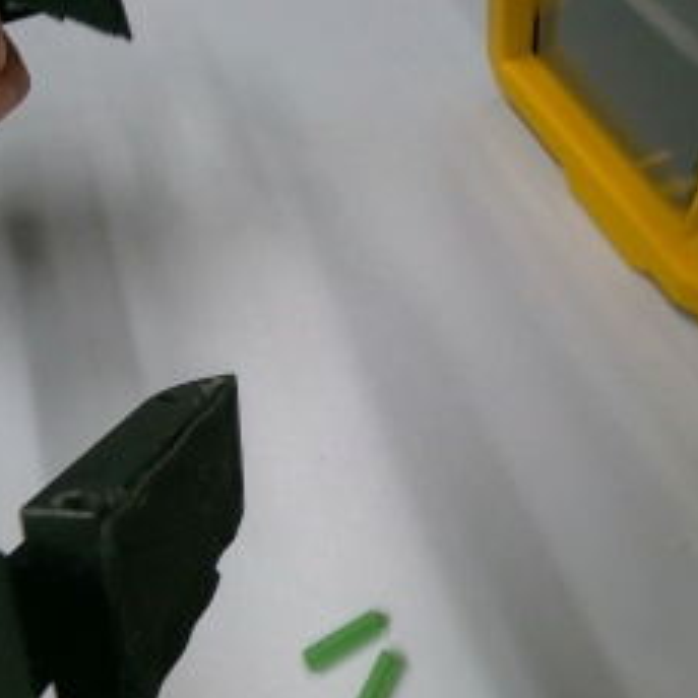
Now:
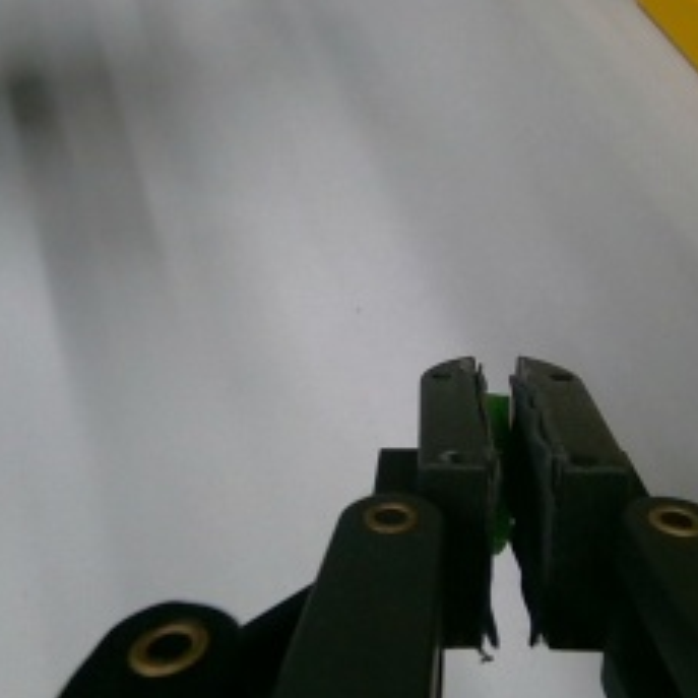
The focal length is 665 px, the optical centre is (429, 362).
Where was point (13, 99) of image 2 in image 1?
[11, 236]
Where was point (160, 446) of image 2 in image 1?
hidden
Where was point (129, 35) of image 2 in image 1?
[125, 184]
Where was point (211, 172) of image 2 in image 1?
[193, 317]
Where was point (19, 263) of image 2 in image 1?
[4, 393]
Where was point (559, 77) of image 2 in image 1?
[505, 253]
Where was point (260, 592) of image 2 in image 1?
out of view
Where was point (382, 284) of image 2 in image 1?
[343, 433]
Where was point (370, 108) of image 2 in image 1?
[340, 268]
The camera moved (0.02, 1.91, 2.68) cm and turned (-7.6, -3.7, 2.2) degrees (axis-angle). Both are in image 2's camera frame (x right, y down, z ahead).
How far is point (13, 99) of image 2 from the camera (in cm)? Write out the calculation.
Same point in image 1: (11, 236)
Lens distortion: small
Without the rotation = (11, 236) rotated by (7.6, 3.7, -2.2) degrees = (50, 164)
Parallax in y = 164 - 99 = 65 px
Pixels from centre = 164 - 362 = -198 px
Depth = (focal length · move down - pixels from centre · move ahead) / parallax = (665 · 1.91 - (-198) · 2.68) / 65 = (1270.15 - (-530.64)) / 65 = 1800.79 / 65 = 27.7 cm
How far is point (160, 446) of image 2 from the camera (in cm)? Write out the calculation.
Same point in image 1: hidden, so can't triangulate
Estimated depth ≈ 20.2 cm
